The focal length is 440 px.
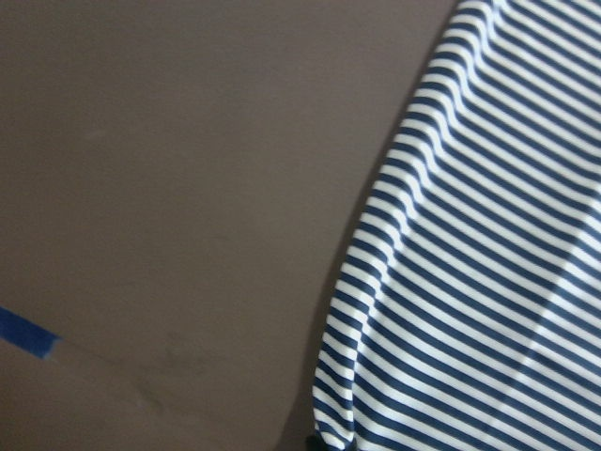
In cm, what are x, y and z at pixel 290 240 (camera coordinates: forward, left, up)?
(17.6, 0.4, -0.5)

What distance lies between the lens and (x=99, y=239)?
174 mm

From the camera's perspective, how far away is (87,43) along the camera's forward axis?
179mm

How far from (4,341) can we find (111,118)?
9.7 cm

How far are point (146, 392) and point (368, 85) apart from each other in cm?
15.1

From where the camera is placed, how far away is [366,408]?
16.8 centimetres

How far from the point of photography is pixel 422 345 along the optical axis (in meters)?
0.172

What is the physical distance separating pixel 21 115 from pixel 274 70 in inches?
4.12

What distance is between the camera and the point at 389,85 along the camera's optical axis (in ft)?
0.590

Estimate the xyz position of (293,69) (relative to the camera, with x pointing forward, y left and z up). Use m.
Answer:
(0.180, 0.003, 0.065)

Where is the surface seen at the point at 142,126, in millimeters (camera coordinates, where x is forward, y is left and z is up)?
(178, 65, 41)

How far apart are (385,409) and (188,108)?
14.3cm

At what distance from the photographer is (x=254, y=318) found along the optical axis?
173 millimetres

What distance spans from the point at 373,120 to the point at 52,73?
0.133 metres

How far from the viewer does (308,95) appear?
17.9 centimetres

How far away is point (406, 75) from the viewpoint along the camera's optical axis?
18.0 cm

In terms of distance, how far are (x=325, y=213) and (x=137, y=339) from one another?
0.089m

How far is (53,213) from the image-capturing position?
0.572ft
